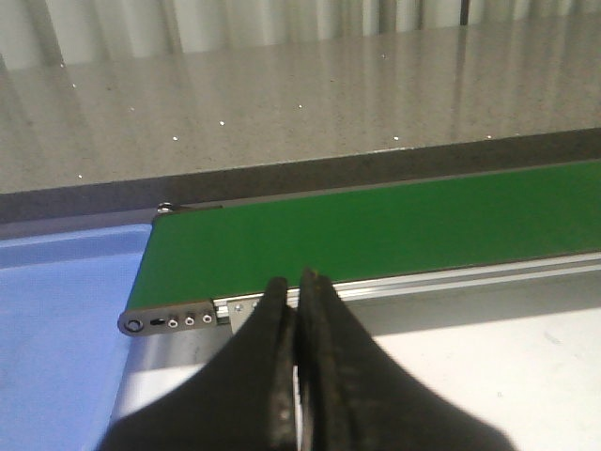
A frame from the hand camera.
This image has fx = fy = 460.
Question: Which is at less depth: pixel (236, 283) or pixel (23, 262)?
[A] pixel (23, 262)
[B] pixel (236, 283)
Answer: B

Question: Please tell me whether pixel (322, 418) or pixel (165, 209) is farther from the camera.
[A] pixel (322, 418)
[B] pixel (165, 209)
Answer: B

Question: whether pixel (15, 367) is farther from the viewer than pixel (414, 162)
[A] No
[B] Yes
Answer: A

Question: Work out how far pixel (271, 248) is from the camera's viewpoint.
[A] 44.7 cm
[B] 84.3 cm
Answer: A

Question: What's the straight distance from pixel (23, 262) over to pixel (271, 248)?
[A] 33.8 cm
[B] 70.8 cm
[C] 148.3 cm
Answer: A

